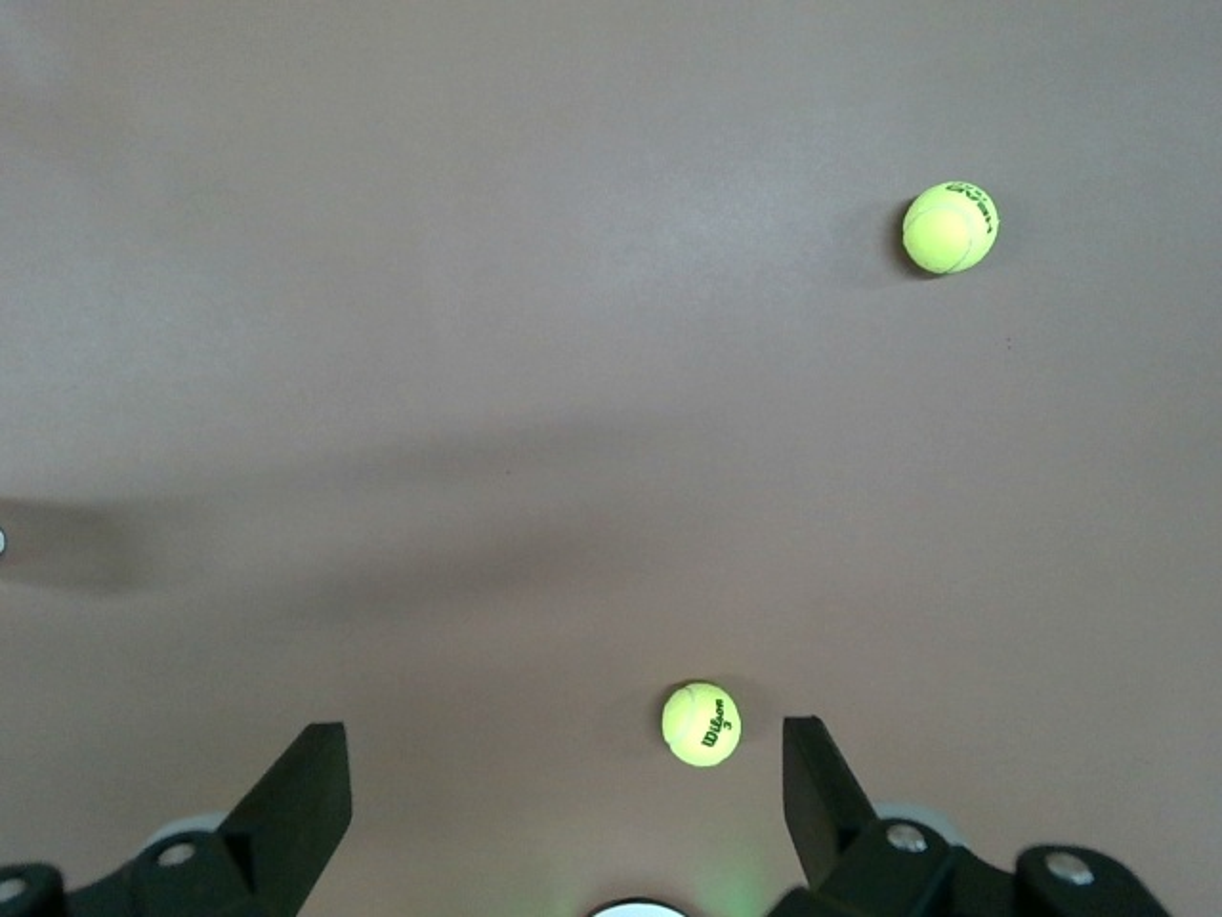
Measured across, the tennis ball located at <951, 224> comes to 2.6 in.
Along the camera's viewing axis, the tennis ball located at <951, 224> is 21.2 in out.
